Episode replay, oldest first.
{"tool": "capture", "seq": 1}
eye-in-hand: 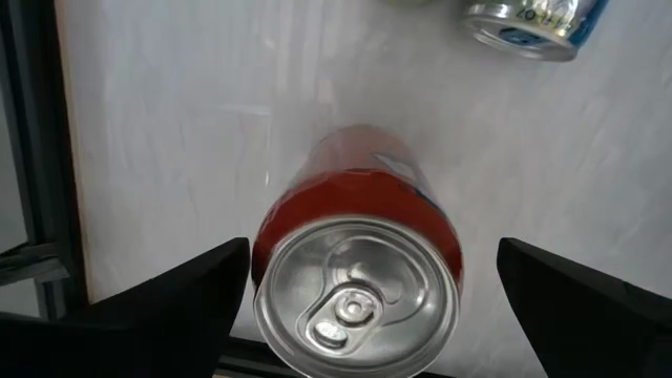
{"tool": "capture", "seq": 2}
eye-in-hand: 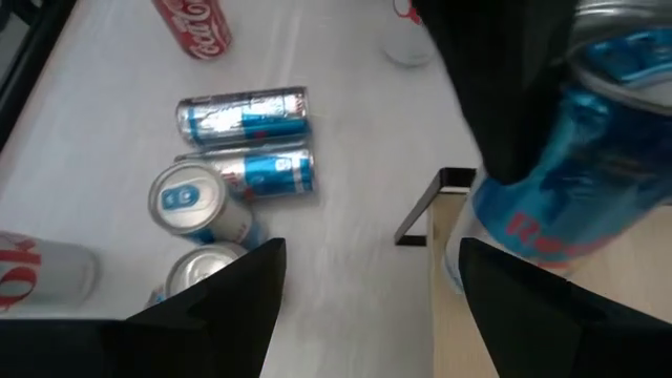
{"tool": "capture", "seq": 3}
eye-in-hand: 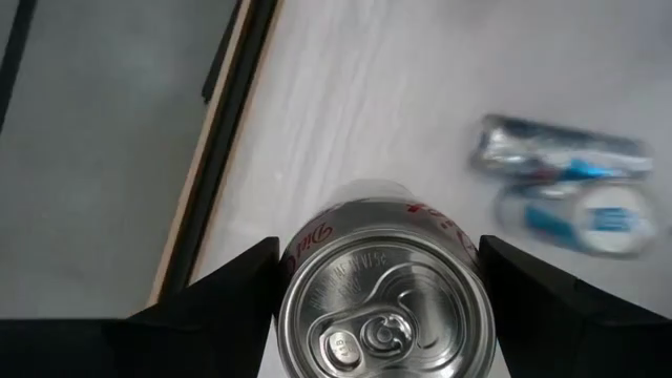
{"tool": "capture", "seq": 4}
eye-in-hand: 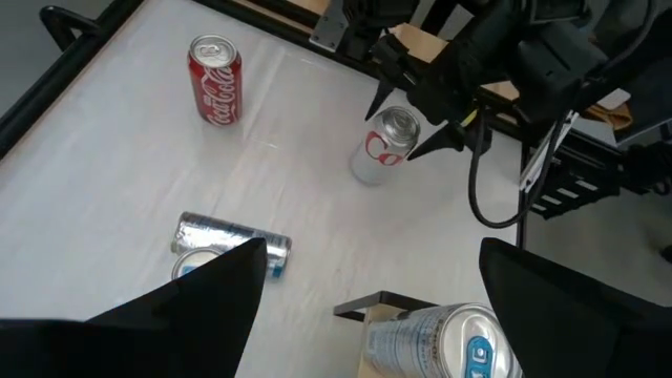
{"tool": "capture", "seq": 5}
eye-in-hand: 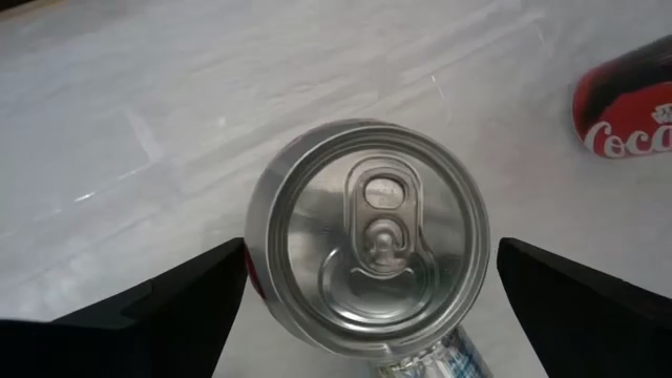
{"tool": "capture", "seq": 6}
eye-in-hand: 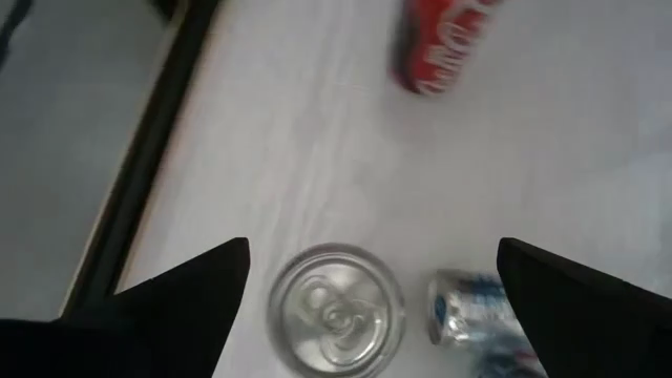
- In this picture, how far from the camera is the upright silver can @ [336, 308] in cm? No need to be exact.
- Estimated at 14 centimeters.
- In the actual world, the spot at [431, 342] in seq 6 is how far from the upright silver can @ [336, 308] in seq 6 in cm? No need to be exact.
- Best guess: 14 centimeters.
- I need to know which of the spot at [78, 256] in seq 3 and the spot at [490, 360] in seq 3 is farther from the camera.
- The spot at [78, 256] in seq 3 is further.
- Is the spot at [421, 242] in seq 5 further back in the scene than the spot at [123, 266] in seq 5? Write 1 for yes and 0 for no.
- 0
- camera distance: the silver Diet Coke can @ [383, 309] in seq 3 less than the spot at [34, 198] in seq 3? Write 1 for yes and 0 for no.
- 1
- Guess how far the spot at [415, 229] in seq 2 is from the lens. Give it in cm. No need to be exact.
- Looks like 36 centimeters.
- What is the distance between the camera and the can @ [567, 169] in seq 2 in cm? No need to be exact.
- Close to 9 centimeters.
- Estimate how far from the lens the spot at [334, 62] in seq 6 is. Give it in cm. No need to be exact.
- It's 30 centimeters away.
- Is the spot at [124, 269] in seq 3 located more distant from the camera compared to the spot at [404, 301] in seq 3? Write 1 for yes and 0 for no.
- 1
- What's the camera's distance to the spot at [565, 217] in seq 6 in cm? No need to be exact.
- Looks like 27 centimeters.
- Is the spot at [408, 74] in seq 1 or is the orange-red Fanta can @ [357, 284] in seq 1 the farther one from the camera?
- The more distant is the spot at [408, 74] in seq 1.
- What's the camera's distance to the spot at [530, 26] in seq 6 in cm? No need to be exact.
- It's roughly 31 centimeters from the lens.
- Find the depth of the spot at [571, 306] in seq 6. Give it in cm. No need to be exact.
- Roughly 8 centimeters from the viewpoint.
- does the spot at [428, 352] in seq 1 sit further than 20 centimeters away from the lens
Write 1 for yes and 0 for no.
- 0
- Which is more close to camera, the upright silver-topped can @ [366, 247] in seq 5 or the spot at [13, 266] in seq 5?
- The upright silver-topped can @ [366, 247] in seq 5 sits closer.
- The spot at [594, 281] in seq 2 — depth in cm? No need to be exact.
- Looks like 19 centimeters.
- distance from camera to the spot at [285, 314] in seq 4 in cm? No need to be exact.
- The spot at [285, 314] in seq 4 sits about 43 centimeters away.
